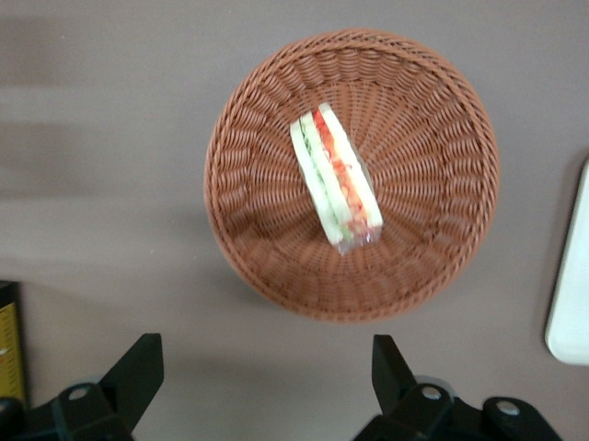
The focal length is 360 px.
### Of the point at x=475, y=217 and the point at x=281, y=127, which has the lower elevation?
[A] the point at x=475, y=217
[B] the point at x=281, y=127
B

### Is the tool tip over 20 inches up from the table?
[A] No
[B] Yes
A

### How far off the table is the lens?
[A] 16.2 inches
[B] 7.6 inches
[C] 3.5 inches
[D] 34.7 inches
A

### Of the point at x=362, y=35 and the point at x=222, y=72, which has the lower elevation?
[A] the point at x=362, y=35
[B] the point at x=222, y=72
B

